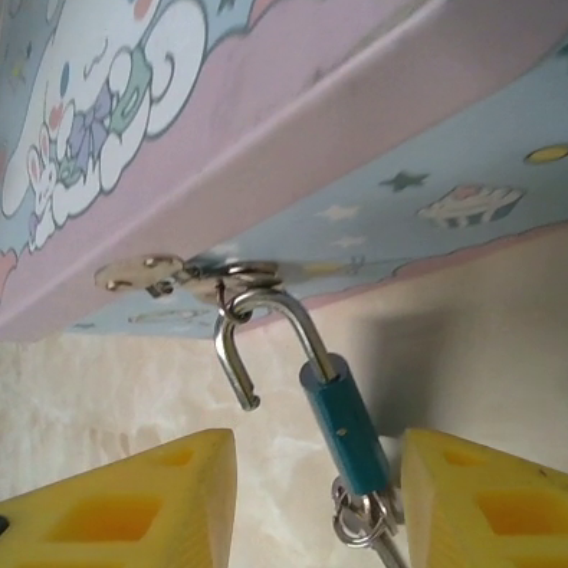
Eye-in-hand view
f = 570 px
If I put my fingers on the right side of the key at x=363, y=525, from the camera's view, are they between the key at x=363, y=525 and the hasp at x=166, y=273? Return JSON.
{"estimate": "no"}
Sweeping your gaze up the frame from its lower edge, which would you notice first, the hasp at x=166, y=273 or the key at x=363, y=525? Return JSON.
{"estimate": "the key"}
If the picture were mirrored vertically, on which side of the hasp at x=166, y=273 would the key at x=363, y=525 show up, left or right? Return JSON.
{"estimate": "right"}
